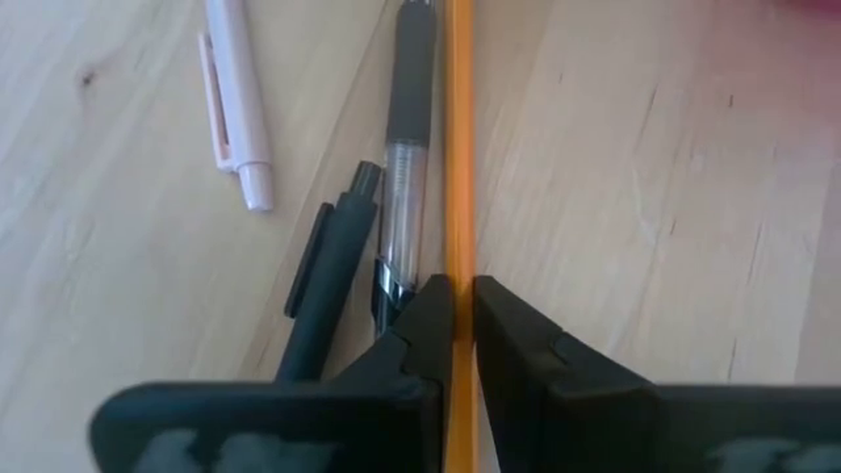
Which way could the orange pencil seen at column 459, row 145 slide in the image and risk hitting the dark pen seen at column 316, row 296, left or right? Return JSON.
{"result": "left"}

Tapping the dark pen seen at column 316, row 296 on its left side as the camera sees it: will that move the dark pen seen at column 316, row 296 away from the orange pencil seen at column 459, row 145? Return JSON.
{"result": "no"}

